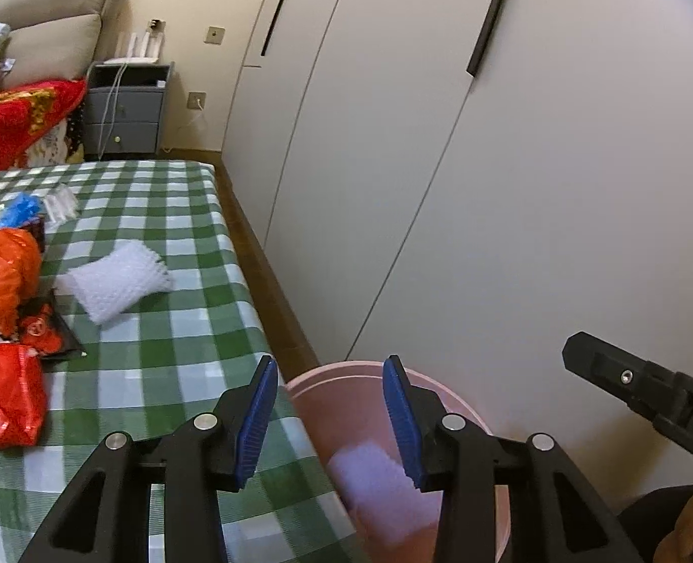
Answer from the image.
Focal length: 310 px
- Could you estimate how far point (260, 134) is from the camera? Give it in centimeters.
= 85.5
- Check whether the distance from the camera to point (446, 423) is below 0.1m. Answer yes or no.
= yes
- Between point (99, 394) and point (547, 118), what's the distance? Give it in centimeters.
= 41.6
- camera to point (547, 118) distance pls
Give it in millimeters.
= 211
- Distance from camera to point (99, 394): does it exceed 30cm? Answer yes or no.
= no
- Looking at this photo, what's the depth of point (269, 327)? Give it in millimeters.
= 685
